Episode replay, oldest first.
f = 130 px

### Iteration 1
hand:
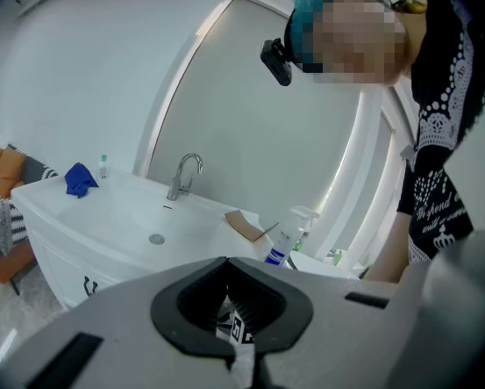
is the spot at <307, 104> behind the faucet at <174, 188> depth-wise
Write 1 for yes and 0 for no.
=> 1
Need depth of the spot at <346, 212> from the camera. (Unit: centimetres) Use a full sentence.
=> The spot at <346, 212> is at a depth of 113.9 cm.
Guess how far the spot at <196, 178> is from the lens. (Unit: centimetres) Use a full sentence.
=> From where the picture was taken, the spot at <196, 178> is about 84.9 cm away.
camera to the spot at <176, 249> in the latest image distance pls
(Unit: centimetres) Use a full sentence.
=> The camera sees the spot at <176, 249> in the latest image at a depth of 40.6 cm.
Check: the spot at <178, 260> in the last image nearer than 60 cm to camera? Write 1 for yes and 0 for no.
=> 1

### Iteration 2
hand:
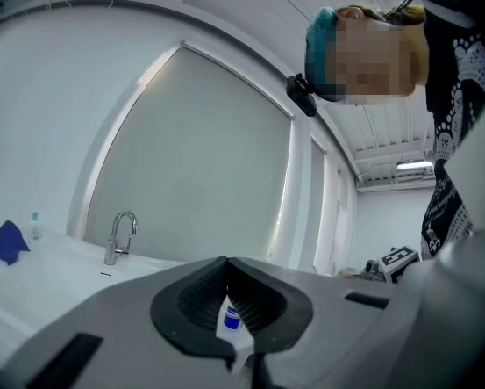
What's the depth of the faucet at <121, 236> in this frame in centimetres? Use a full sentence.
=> The range from the camera to the faucet at <121, 236> is 55.8 cm.
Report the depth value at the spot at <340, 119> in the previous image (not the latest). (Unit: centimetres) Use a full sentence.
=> The depth of the spot at <340, 119> in the previous image (not the latest) is 104.3 cm.
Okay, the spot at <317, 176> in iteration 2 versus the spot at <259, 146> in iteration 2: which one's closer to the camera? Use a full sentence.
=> Between the spot at <317, 176> in iteration 2 and the spot at <259, 146> in iteration 2, the one more in the foreground is the spot at <259, 146> in iteration 2.
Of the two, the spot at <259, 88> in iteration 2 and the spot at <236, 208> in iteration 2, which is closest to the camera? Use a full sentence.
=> Between the spot at <259, 88> in iteration 2 and the spot at <236, 208> in iteration 2, the one closer to the camera is the spot at <236, 208> in iteration 2.
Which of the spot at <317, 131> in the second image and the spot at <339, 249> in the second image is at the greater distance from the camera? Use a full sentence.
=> Checking the spot at <317, 131> in the second image against the spot at <339, 249> in the second image, the farther from the camera turns out to be the spot at <339, 249> in the second image.
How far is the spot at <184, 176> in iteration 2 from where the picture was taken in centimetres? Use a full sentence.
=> The spot at <184, 176> in iteration 2 is at a depth of 81.6 cm.
